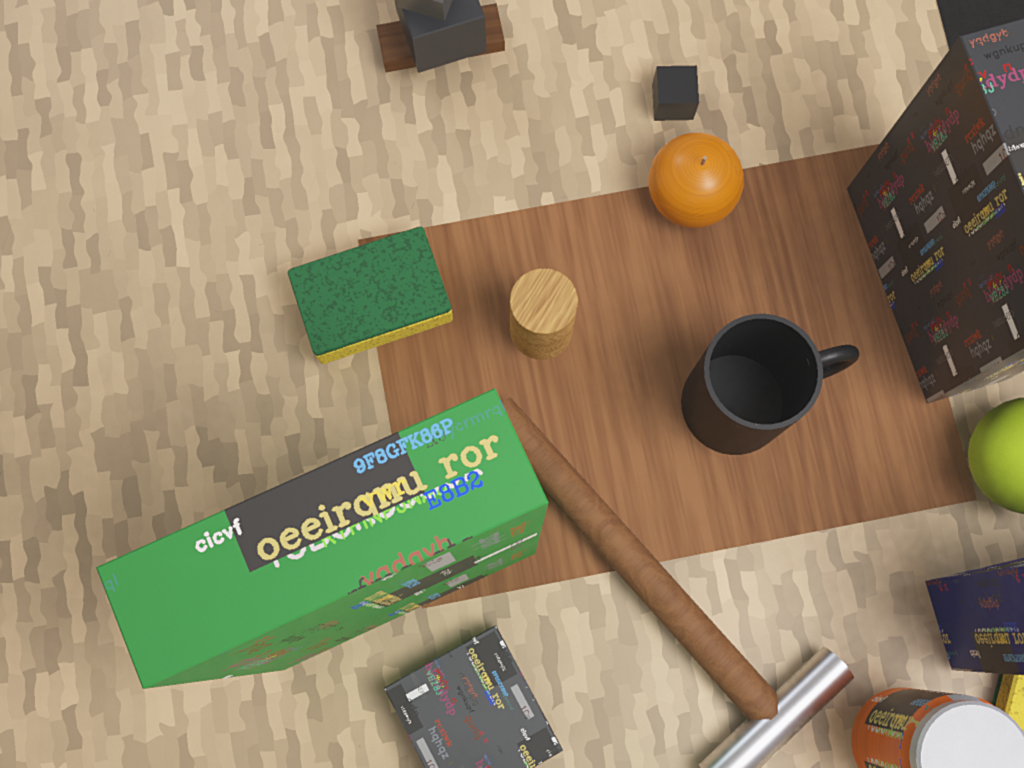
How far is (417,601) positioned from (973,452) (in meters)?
0.367

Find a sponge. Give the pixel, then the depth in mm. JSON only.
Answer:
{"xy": [370, 295], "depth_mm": 803}

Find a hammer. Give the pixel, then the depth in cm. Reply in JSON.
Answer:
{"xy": [687, 617], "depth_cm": 76.6}

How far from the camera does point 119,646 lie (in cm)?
78.9

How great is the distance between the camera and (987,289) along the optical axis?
686 millimetres

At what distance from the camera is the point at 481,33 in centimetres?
82.7

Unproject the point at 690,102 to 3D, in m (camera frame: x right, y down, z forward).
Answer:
(0.123, -0.195, 0.837)

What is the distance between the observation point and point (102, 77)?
87.2 cm

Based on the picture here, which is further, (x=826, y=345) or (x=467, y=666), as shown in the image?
(x=826, y=345)

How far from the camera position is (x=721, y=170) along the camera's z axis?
79.4 cm

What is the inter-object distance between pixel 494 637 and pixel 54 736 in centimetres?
29.1

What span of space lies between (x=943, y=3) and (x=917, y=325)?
950 millimetres

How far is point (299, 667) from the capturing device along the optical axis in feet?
2.578

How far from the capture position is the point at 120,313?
835 mm

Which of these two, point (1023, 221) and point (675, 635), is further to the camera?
point (675, 635)

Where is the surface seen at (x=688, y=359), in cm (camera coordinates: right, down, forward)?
(12.1, -1.7, 82.7)

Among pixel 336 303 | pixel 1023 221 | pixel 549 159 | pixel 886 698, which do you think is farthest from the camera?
pixel 549 159

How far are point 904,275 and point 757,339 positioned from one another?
0.364 ft

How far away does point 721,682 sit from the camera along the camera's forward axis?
0.763 meters
